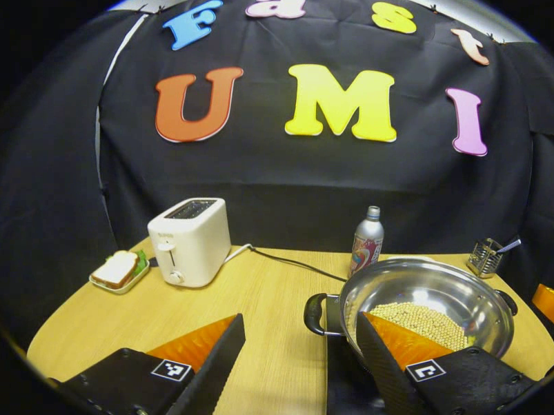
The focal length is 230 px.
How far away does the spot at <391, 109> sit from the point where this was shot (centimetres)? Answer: 55.9 cm.
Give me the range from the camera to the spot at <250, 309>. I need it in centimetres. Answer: 36.8 cm.
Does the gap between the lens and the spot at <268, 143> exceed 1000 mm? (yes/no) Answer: No.
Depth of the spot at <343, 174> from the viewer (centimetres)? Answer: 63.4 cm.
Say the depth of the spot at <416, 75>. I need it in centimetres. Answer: 50.4 cm.
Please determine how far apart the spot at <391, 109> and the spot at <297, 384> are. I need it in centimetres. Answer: 78.9 cm.
